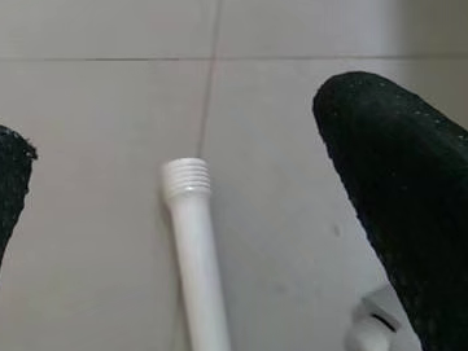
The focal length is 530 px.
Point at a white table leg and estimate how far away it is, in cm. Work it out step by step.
Position in the image: (197, 262)
Edge pixels: (180, 285), (219, 280)
Apparent span = sqrt((219 - 180)^2 + (285 - 280)^2) = 39 px
Actual span ≈ 4.1 cm
Depth = focal length * actual span / apparent span = 530 * 4.1 / 39 = 55.7 cm
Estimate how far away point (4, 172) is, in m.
0.089
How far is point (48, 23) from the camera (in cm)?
80.3
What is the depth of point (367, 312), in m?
0.487
